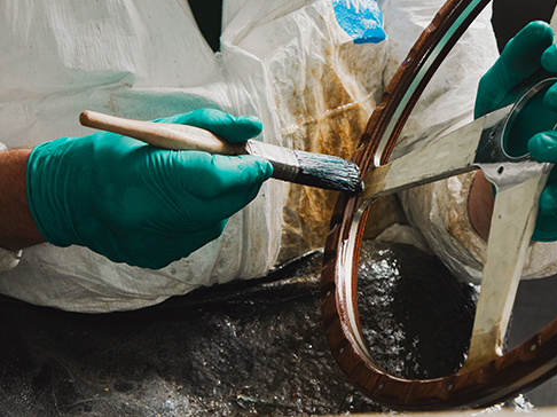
Q: Tell me the width of the wooden brush handle in the real world.
A: Roughly 0.6 inches.
Q: Next: overall length of the steering wheel spoke at 503,266.
A: Roughly 4.8 inches.
Q: The length of the wooden brush handle is what?
A: Roughly 4.2 inches.
Q: longest dimension the paintbrush
A: Roughly 7.5 inches.
Q: i need the depth for the steering wheel spoke at 503,266
A: Roughly 26.2 inches.
